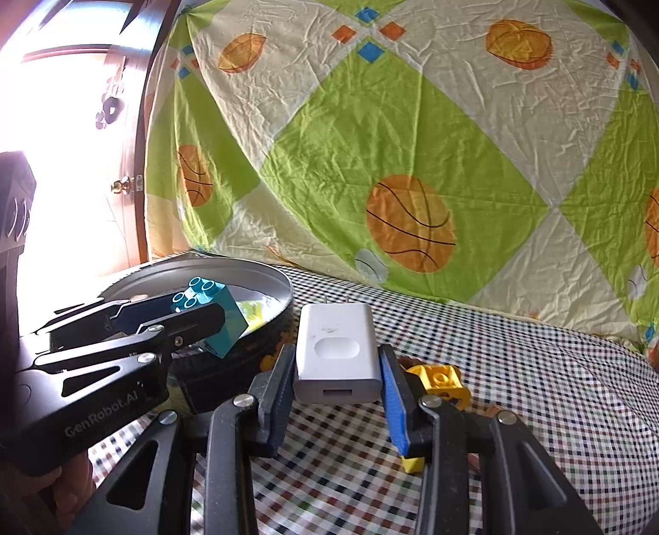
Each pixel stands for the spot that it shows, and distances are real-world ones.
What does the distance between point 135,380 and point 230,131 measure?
594 millimetres

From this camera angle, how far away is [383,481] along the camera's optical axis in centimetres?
13.7

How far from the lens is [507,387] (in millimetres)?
221

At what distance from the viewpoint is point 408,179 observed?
0.38m

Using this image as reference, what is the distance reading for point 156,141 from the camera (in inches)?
22.25

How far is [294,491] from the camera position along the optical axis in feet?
0.41

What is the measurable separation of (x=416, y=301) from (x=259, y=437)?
0.41m

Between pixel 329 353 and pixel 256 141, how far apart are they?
0.49 metres

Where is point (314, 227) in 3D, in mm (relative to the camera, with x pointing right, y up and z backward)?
(-29, 75, -492)

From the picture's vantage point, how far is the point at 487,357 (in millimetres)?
280

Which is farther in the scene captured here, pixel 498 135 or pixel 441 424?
pixel 498 135

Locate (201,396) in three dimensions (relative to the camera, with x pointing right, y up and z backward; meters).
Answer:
(-0.107, -0.104, -0.176)

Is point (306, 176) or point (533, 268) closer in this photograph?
point (533, 268)

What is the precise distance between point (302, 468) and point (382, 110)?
0.47 metres

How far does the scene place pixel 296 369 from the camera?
10.1 cm

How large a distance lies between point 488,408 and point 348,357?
0.19 m

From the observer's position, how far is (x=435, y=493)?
36mm

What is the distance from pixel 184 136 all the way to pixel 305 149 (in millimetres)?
363

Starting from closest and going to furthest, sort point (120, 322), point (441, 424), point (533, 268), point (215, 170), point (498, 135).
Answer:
point (441, 424) < point (120, 322) < point (498, 135) < point (533, 268) < point (215, 170)

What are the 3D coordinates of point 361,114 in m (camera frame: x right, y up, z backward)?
(0.050, 0.253, -0.374)

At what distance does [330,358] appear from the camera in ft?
0.34

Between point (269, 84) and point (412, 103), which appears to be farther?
point (269, 84)

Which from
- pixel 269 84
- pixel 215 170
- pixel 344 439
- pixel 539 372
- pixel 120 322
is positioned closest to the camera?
pixel 120 322
